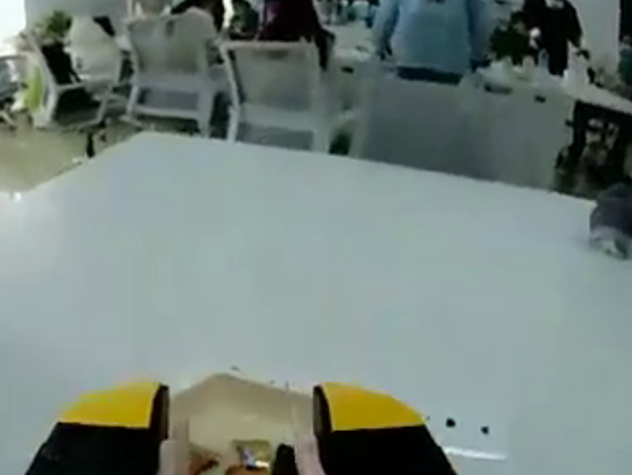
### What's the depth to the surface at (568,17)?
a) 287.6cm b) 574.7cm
a

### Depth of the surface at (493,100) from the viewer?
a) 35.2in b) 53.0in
a

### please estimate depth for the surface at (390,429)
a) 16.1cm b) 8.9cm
b

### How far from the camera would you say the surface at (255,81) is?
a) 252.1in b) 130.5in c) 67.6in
c

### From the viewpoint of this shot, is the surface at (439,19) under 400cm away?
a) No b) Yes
b

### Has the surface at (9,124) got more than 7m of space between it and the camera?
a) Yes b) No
b

